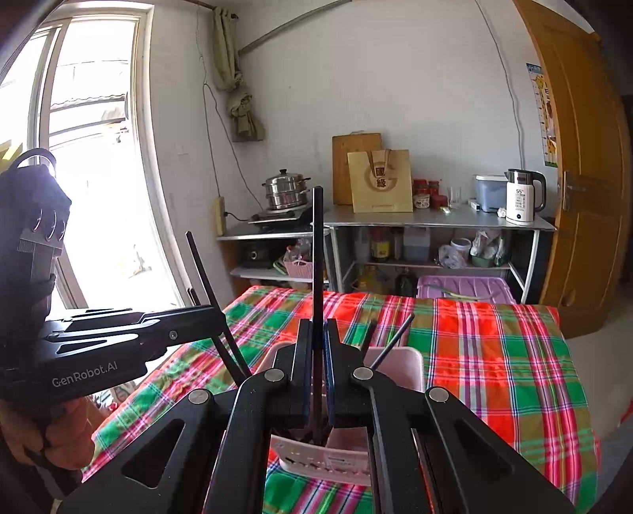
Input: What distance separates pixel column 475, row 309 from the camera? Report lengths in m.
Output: 0.417m.
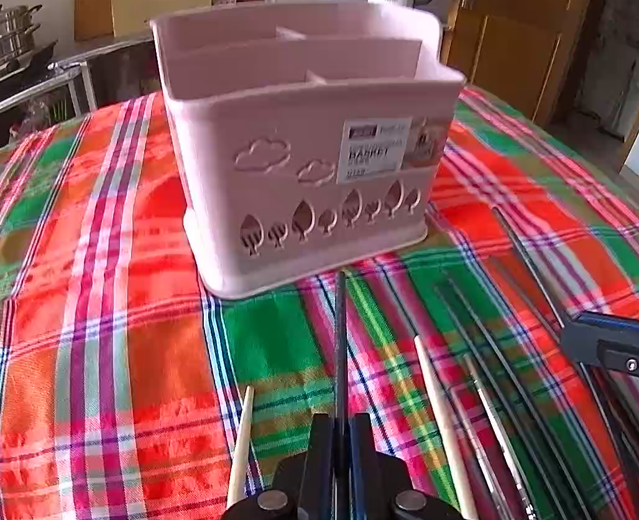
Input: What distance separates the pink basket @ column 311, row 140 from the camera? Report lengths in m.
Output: 0.163m.
